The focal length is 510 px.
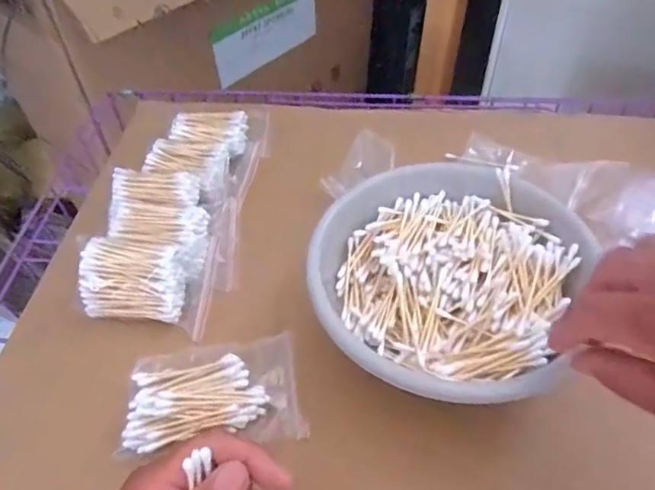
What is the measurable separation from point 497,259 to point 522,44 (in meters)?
0.806

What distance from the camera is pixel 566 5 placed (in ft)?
3.060

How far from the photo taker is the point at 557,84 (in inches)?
39.79

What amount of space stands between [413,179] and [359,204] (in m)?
0.052

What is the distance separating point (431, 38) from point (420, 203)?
961mm

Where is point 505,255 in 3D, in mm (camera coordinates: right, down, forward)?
(125, 7, 355)

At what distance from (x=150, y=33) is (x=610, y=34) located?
802 mm

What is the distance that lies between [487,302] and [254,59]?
0.831 meters

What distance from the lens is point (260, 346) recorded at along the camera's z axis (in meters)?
0.357

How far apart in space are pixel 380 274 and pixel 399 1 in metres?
1.009

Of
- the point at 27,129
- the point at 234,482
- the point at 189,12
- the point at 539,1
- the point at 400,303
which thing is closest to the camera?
the point at 234,482

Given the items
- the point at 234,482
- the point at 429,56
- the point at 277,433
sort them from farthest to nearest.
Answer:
the point at 429,56, the point at 277,433, the point at 234,482

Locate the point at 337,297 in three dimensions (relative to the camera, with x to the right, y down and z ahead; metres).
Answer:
(0.007, 0.038, 0.369)

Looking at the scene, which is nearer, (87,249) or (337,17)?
(87,249)

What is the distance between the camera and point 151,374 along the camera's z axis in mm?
349

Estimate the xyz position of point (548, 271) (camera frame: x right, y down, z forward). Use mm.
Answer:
(151, 18, 346)

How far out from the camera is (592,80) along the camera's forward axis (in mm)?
979

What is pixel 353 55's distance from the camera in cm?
124.3

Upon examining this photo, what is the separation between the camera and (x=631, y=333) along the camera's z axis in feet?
0.725

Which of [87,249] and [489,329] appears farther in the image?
[87,249]

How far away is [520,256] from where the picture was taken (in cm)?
35.2

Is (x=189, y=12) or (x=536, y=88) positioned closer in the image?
(x=189, y=12)

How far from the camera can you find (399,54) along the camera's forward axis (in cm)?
128.1
